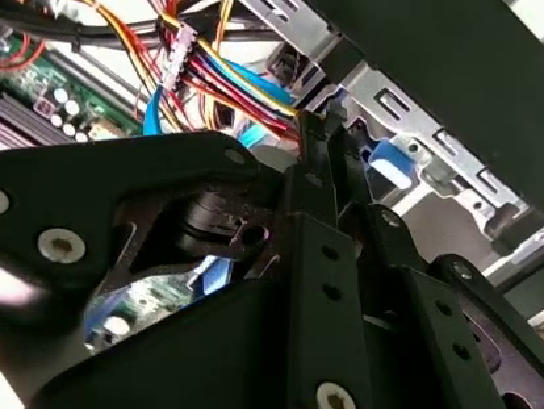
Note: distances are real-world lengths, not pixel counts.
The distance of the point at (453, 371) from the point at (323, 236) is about 32 millimetres.
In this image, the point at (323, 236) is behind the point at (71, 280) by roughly 29 millimetres.
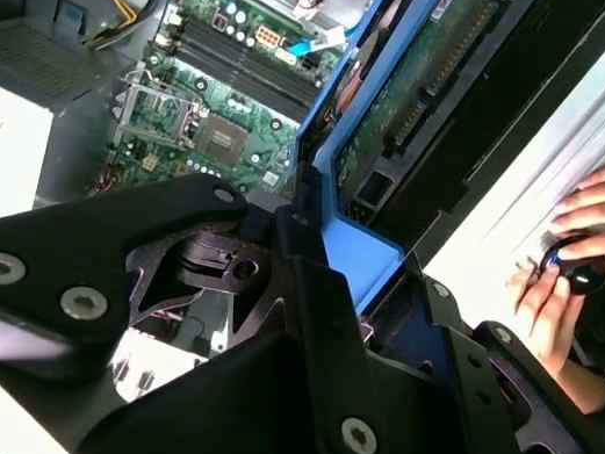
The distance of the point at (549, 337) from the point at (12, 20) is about 577 millimetres.
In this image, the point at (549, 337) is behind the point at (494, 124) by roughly 360 millimetres.
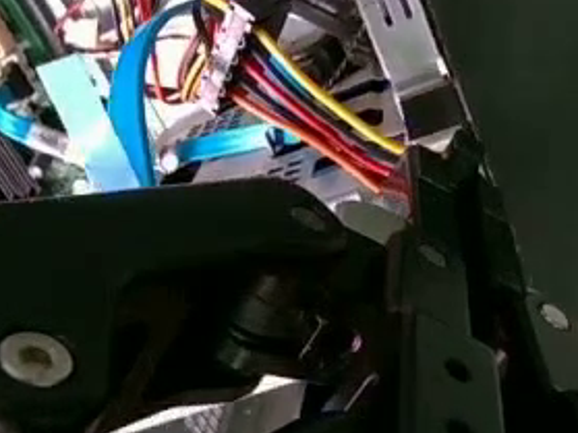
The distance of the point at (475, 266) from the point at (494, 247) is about 6 millimetres.
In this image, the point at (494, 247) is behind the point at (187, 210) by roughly 27 millimetres.
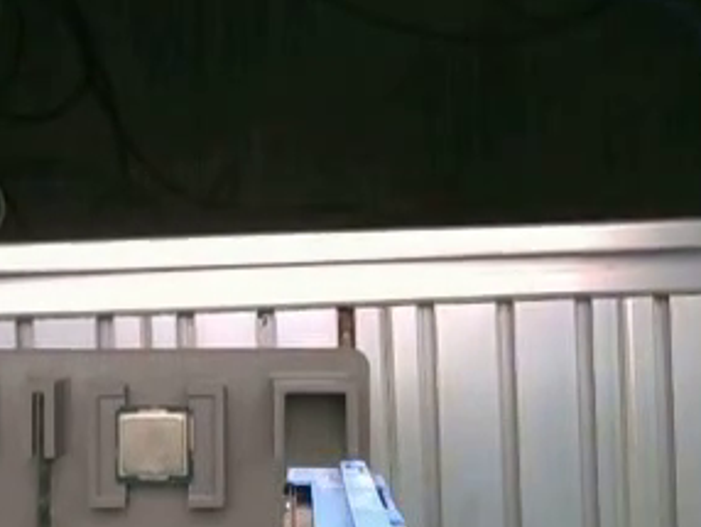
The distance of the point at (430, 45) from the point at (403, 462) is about 958 millimetres.
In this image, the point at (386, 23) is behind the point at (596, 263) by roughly 852 millimetres.
